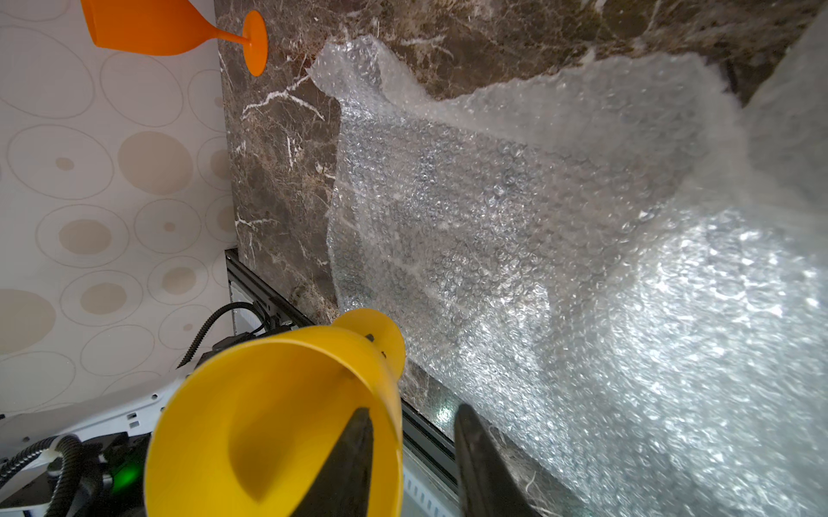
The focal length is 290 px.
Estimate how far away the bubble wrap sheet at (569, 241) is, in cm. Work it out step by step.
Actual span ~ 29.9 cm
Opposite edges: (569, 69), (570, 487)
Span in pixels = sqrt((570 - 569)**2 + (487 - 69)**2) = 418 px
Distance from the camera = focal length * actual span / span in pixels = 290 * 29.9 / 418 = 20.7 cm
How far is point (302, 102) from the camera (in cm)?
37.2
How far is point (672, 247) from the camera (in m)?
0.17
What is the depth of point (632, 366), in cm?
19.6
